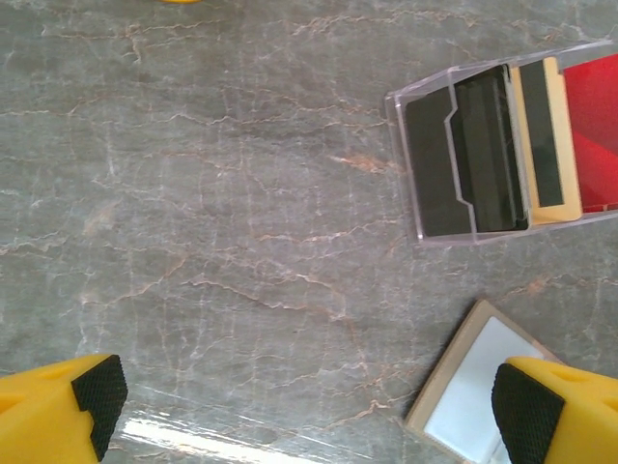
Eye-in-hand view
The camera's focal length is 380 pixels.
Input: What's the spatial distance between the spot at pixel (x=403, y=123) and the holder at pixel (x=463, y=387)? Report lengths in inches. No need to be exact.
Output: 7 in
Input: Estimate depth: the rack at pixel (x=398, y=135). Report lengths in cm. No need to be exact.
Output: 26 cm
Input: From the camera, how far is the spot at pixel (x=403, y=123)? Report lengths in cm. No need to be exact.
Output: 25 cm
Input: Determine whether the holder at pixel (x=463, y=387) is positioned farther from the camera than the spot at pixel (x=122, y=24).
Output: yes
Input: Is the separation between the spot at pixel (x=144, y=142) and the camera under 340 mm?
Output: yes
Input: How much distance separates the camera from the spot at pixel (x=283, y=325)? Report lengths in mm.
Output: 240 mm
